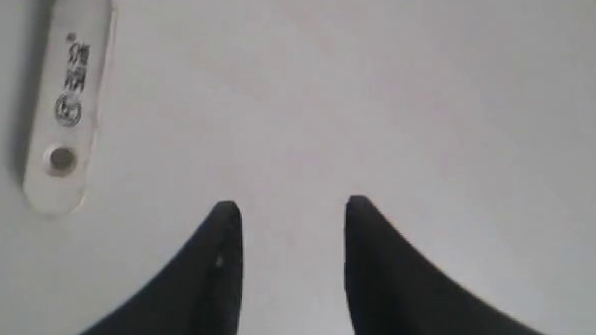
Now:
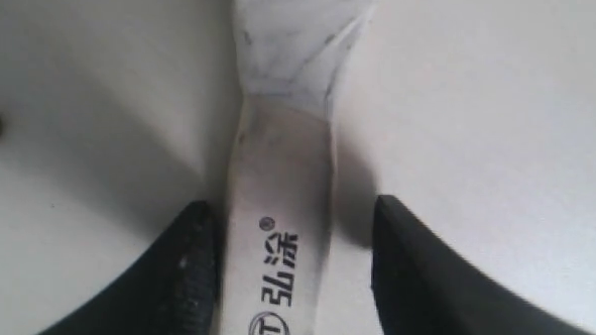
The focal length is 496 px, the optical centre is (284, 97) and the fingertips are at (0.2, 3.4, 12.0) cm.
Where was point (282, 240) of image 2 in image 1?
[80, 47]
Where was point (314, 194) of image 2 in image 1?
[100, 21]
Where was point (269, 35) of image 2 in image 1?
out of view
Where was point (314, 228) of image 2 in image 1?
[98, 43]
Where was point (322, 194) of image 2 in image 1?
[104, 22]
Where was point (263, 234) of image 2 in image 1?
[69, 43]
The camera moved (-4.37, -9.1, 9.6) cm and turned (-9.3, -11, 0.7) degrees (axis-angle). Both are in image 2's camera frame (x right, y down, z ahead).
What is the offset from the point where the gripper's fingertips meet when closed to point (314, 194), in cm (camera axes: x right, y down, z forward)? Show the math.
Match in image 1: (100, 21)
Lens distortion: small
Corrected for the turn = (100, 21) rotated by (9.3, 11, -0.7) degrees = (196, -57)
Parallax in y = -57 - 194 = -251 px
Pixels from centre = -57 - 97 = -154 px
Depth = (focal length * move down - pixels from centre * move ahead) / parallax = (496 * (-9.1) - (-154) * 9.6) / (-251) = (-4513.6 - (-1478.4)) / (-251) = -3035.2 / (-251) = 12.1 cm
Right of the camera = (x - centre x) * depth / focal length = (314 - 284) * 12.1 / 496 = 0.7 cm
Down from the camera = (y - centre y) * depth / focal length = (194 - 97) * 12.1 / 496 = 2.4 cm
From the fingertips = (right, down, depth) - fingertips = (0.7, 2.4, 12.1) - (0.2, 3.4, 12.0) = (0.5, -1.0, 0.1) cm
Between the fingers? yes
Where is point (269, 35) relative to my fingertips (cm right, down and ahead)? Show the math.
Match in image 1: out of view, so can't triangulate
Estimated depth: about 11.2 cm
Right of the camera = (x - centre x) * depth / focal length = (269 - 284) * 11.2 / 496 = -0.3 cm
Down from the camera = (y - centre y) * depth / focal length = (35 - 97) * 11.2 / 496 = -1.4 cm
From the fingertips = (right, down, depth) - fingertips = (-0.3, -1.4, 11.2) - (0.2, 3.4, 12.0) = (-0.5, -4.8, -0.8) cm
Between the fingers? no
